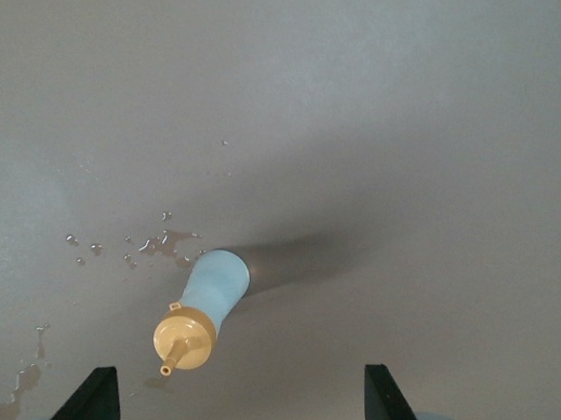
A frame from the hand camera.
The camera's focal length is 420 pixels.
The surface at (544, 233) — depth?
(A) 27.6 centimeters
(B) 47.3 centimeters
(B) 47.3 centimeters
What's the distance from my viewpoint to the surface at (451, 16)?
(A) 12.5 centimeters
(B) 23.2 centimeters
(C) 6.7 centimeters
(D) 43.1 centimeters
(D) 43.1 centimeters
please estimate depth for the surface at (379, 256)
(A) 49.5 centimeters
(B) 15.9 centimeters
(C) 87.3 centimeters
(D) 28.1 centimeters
(A) 49.5 centimeters
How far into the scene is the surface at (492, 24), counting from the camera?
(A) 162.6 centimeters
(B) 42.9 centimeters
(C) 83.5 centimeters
(B) 42.9 centimeters
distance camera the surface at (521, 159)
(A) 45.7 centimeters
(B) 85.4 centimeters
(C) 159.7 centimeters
(A) 45.7 centimeters
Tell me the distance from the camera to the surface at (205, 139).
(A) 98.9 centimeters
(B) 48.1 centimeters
(B) 48.1 centimeters
